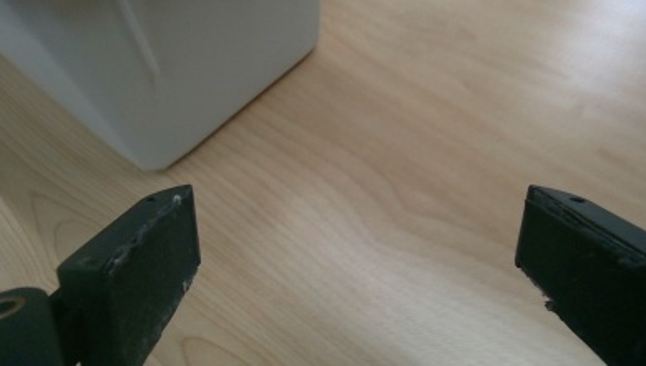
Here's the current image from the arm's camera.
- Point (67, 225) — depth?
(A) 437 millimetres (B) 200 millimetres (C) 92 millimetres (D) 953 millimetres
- B
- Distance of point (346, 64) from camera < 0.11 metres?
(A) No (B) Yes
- A
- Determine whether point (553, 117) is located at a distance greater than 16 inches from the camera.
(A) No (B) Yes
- A
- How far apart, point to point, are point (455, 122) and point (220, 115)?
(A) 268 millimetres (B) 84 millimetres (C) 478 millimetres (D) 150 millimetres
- D
